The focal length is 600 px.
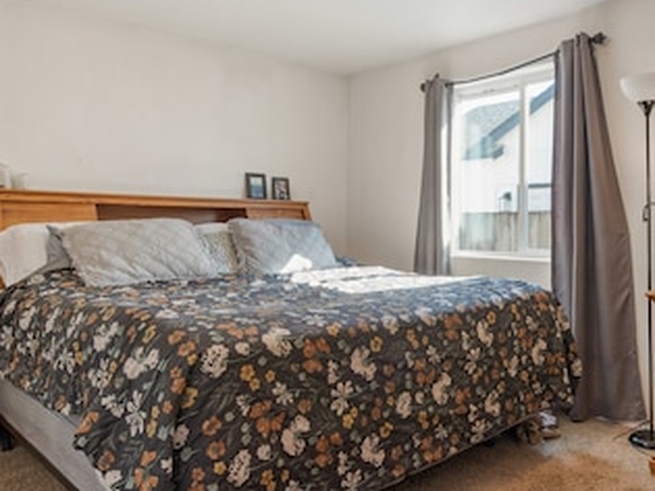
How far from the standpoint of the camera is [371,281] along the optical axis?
3.04m

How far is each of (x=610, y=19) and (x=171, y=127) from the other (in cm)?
276

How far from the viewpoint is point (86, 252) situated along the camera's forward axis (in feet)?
10.2

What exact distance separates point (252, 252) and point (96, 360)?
1484mm

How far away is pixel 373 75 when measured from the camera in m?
4.67

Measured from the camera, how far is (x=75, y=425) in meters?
2.24

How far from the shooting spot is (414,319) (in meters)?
2.23

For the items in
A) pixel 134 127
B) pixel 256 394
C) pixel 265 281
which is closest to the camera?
pixel 256 394

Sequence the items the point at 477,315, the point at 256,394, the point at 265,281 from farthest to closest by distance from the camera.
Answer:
the point at 265,281, the point at 477,315, the point at 256,394

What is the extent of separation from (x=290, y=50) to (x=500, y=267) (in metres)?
2.09

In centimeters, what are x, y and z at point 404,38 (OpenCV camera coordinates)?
(52, -137, 387)

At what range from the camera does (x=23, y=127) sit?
3583 millimetres

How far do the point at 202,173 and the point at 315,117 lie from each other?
1.03m

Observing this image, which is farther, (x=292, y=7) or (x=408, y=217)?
(x=408, y=217)

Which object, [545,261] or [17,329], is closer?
[17,329]

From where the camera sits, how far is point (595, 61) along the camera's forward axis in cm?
312

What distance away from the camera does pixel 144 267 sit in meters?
3.16

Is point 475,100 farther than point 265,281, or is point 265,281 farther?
point 475,100

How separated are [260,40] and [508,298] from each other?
2499 mm

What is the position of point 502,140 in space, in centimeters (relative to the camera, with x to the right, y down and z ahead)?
(118, -70, 386)

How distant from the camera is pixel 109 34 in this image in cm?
380

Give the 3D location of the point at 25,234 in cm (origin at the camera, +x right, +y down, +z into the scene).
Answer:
(-142, -7, 322)

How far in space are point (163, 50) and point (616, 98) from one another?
2799 mm
